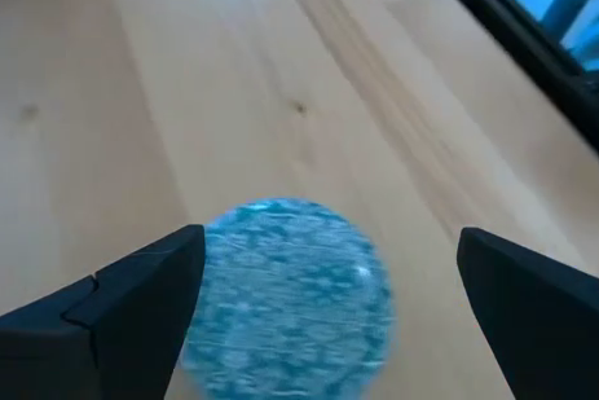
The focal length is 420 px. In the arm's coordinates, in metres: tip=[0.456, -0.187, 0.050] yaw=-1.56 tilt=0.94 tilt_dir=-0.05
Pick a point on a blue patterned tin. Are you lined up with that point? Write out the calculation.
Blue patterned tin: at (287, 298)
Where the gripper would land if lowered vertically: (324, 259)
Gap right in the image ≈ -0.010 m
Gap up in the image ≈ -0.011 m
Image right, in the arm's axes = (cos(yaw), sin(yaw)) = (cos(-1.56), sin(-1.56)) = (0.011, -1.000)
Image up, in the arm's axes = (-sin(yaw), cos(yaw)) = (1.000, 0.011)
Move = gap right × image right + gap up × image up = -0.010 × (0.011, -1.000) + (-0.011) × (1.000, 0.011) = (-0.011, 0.010) m
New position = tip + move = (0.456, -0.187) + (-0.011, 0.010) = (0.445, -0.177) m
Length of the move = √((-0.011)² + 0.010²) = 0.015 m
Lined up (within 0.02 m)? 0.015 < 0.02, so yes
